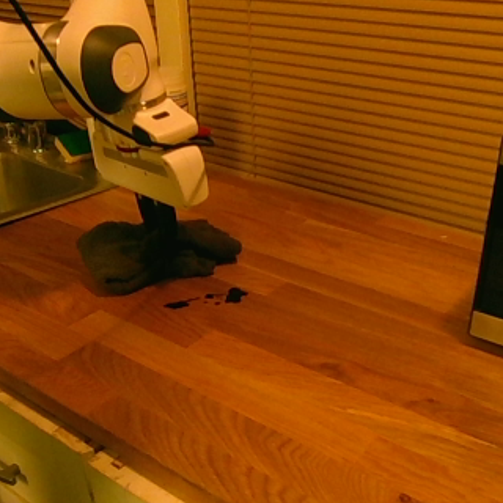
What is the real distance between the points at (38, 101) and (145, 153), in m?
0.133
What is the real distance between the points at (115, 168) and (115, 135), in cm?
9.5
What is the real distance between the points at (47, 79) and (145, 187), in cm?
19.9
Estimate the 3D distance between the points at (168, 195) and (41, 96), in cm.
18.2
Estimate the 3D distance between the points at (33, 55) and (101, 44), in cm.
6.8
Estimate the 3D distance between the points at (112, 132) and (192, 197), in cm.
11.9
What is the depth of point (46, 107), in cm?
62.6
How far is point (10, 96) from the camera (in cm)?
62.4
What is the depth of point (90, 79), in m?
0.594
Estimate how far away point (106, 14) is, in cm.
62.2
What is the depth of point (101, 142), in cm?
80.7
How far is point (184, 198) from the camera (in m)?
0.721
